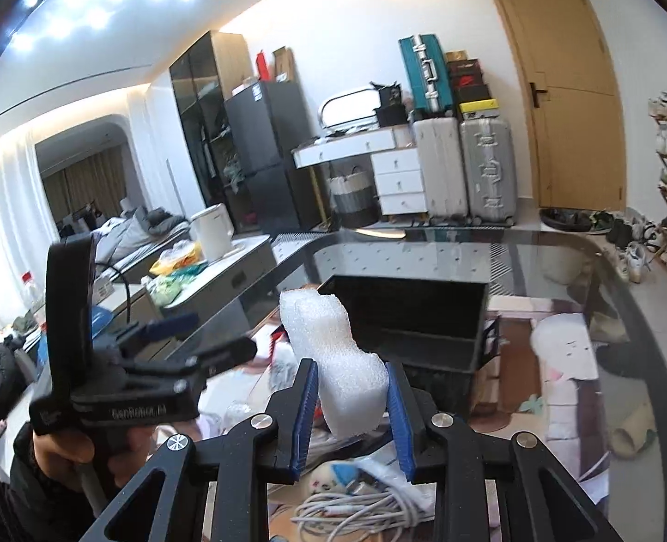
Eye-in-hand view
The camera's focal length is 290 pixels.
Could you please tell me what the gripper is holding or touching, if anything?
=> The gripper is holding a piece of white, foam-like material between its jaws.
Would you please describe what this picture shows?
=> A gripper with black and blue jaws holds a white, foam-like piece in front of an open black bin on a cluttered glass-topped table, with a second hand-held gripper at the left and suitcases, white drawers, a dark fridge and a wooden door in the background.
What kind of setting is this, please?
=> A cluttered room in a home.
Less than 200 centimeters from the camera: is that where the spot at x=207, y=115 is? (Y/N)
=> N
